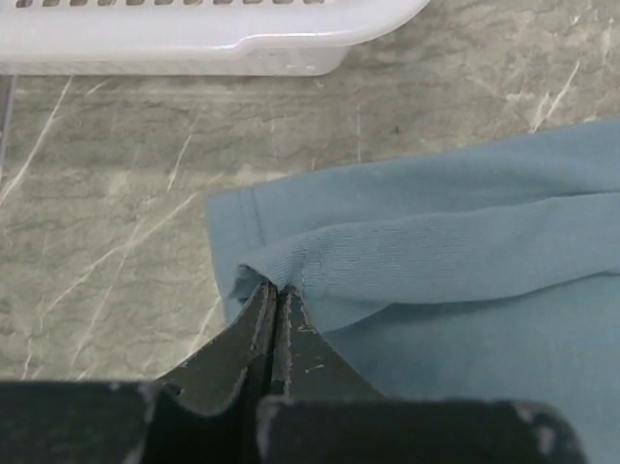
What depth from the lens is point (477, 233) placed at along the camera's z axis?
8.72 inches

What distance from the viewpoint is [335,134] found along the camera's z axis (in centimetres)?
25.8

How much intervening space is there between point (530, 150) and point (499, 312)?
0.245ft

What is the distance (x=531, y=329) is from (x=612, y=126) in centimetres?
10.1

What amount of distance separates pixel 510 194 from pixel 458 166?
0.03m

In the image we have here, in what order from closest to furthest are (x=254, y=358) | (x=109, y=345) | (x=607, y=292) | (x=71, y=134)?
(x=254, y=358) < (x=607, y=292) < (x=109, y=345) < (x=71, y=134)

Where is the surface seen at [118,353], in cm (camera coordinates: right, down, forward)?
(-9.3, 5.9, 24.9)

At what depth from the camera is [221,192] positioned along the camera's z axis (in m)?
0.25

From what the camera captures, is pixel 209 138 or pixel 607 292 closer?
pixel 607 292

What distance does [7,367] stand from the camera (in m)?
0.25

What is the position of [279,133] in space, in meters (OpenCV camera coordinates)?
(-0.015, -0.050, 0.261)

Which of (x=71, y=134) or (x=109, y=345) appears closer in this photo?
(x=109, y=345)

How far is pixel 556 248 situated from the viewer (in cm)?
22.3

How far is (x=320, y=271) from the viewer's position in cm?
20.0

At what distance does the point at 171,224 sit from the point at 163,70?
0.248ft

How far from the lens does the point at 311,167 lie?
0.841 feet

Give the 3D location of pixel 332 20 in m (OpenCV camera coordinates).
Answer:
(0.007, -0.063, 0.154)

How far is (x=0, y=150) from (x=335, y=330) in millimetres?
203

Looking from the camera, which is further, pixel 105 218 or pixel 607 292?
pixel 105 218

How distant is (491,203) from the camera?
234 mm

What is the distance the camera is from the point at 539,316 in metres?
0.23

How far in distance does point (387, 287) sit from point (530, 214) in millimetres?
72

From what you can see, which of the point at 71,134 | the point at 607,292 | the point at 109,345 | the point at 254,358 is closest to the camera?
the point at 254,358
